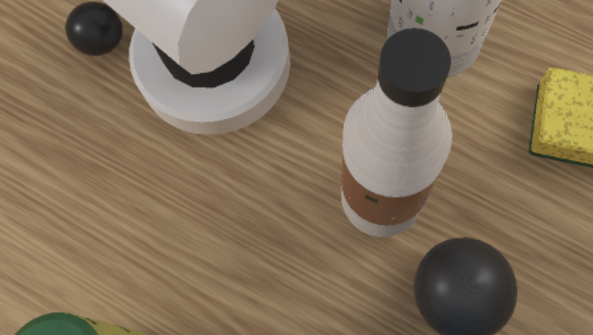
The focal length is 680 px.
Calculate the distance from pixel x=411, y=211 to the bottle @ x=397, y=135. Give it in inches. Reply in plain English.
It's about 4.5 inches.
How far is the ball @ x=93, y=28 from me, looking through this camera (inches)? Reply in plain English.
Around 20.3 inches.
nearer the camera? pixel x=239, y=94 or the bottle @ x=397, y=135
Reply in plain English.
The bottle @ x=397, y=135, by the look of it.
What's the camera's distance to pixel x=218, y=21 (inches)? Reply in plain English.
Roughly 15.4 inches.
